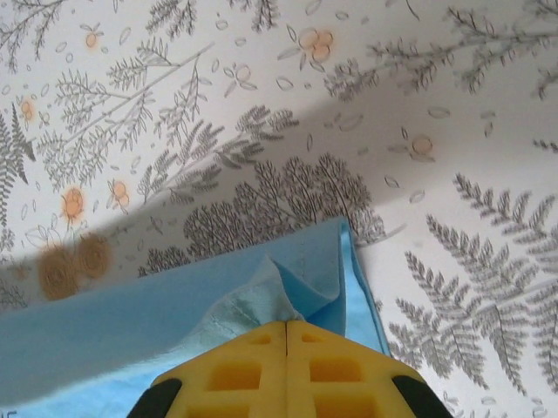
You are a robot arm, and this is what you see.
[request] Tell me which of the point at 80,174 and the point at 472,151 is more distant from the lens. Reply in plain English.
[reply] Of the point at 80,174 and the point at 472,151, the more distant from the viewpoint is the point at 80,174.
[request] Let me know the depth of the point at 334,215. Measure in metres. Reply in plain English.
[reply] Measured from the camera, the point at 334,215 is 0.158 m away.
[request] From the camera's point of view, is the point at 299,57 or the point at 512,320 farther away? Reply in plain English.
[reply] For the point at 512,320 versus the point at 299,57, the deeper object is the point at 299,57.
[request] Distance of the point at 77,138 from the lens (metres)? Reply in plain English.
[reply] Relative to the camera, the point at 77,138 sits at a depth of 0.225 m.
[request] What's the distance from my viewpoint to the point at 364,34 (metres)? Reply in plain English.
[reply] The depth of the point at 364,34 is 0.148 m.
[request] Report the point-to-point distance between the point at 364,34 and the point at 334,215. Measure in metres. Reply in plain English.
[reply] The segment joining the point at 364,34 and the point at 334,215 has a length of 0.081 m.
[request] How far do you reckon the point at 80,174 is from the point at 472,151 (metres)? Reply in plain English.
[reply] Between the point at 80,174 and the point at 472,151, the distance is 0.229 m.
